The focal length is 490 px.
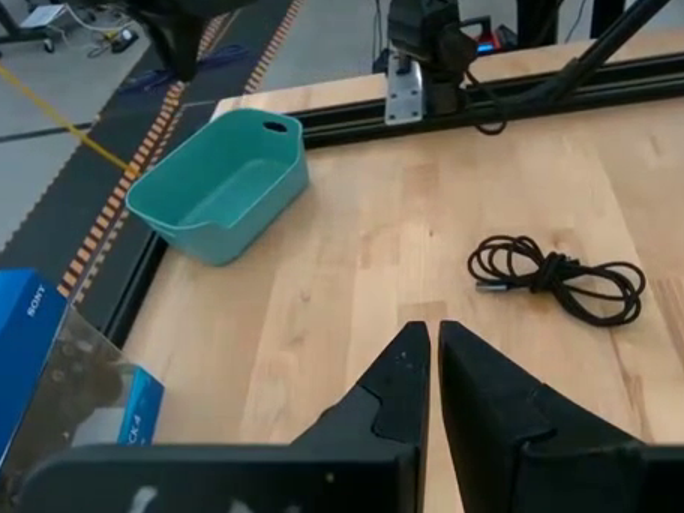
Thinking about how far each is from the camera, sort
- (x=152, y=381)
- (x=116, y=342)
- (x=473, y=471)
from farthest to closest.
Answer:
(x=116, y=342) → (x=152, y=381) → (x=473, y=471)

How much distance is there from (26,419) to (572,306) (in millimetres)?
421

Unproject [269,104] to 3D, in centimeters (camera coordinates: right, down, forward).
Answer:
(-11.6, -24.6, 80.3)

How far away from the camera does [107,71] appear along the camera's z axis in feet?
11.036

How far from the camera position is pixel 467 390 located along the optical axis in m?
0.078

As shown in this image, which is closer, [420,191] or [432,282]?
[432,282]

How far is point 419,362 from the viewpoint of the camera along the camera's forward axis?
8.2 centimetres

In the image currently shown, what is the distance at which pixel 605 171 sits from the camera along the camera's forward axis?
523 millimetres

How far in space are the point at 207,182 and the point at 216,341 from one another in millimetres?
246

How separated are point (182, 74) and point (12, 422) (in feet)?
1.019

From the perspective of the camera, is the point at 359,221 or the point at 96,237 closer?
the point at 359,221

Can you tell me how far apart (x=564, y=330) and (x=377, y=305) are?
178 millimetres

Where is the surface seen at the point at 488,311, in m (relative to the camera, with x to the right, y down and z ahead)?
(0.137, 0.051, 0.445)

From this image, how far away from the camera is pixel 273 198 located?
1.925 feet

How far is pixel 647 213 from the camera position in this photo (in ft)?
1.537

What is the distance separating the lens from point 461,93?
0.634m

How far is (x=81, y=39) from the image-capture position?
3884 mm

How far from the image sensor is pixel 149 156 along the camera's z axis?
8.135 ft

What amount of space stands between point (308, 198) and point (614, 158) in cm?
36.8

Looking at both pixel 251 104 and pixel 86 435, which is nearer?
pixel 86 435

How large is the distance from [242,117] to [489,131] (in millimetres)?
324

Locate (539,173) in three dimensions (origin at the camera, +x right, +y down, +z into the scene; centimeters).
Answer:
(23.0, -9.7, 54.8)

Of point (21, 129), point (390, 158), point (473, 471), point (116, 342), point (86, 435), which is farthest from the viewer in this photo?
point (21, 129)
